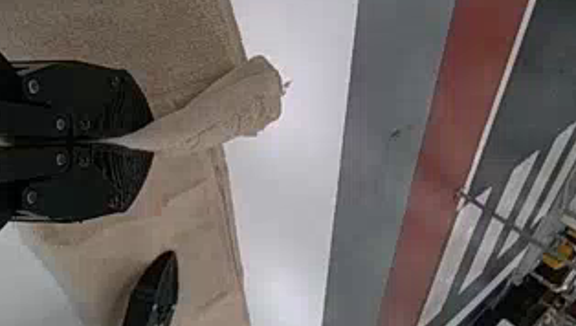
Guess how far the spot at pixel <443, 260> is from the lens. (in feet) Return JSON.
Answer: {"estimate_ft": 13.8}
Guess how far the spot at pixel <400, 178> is from the lens. (in feet) Return JSON.
Answer: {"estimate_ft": 8.4}
Guess how far the spot at pixel <395, 220> is from the lens. (in feet) Return JSON.
Answer: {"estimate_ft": 9.4}
Guess how far the spot at pixel <536, 165> is from the lens. (in feet) Return JSON.
Answer: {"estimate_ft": 15.3}
Guess how far the spot at pixel <343, 284> is from the lens. (in feet) Return JSON.
Answer: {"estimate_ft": 9.5}
